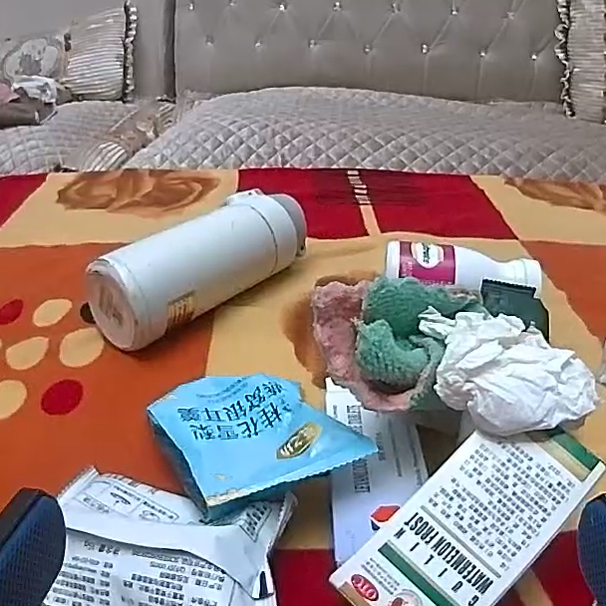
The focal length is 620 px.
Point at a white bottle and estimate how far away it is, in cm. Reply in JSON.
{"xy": [155, 285], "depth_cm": 36.4}
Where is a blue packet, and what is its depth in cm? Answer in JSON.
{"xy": [238, 438], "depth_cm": 27.8}
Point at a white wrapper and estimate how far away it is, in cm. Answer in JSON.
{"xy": [150, 582], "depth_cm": 21.2}
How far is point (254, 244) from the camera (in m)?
0.42
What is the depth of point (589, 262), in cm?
49.8
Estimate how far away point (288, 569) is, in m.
0.25
